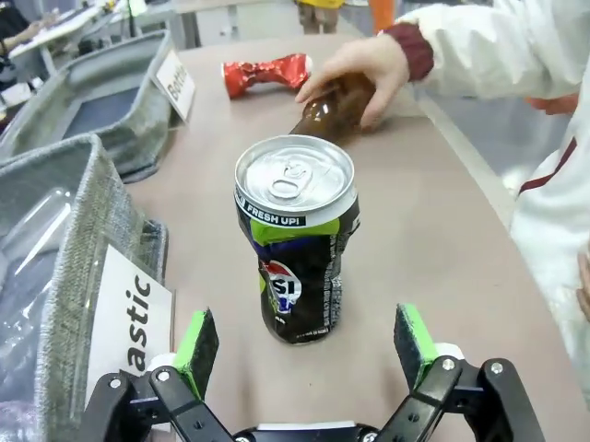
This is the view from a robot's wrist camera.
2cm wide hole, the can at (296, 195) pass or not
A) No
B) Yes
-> A
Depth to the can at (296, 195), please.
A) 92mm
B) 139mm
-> B
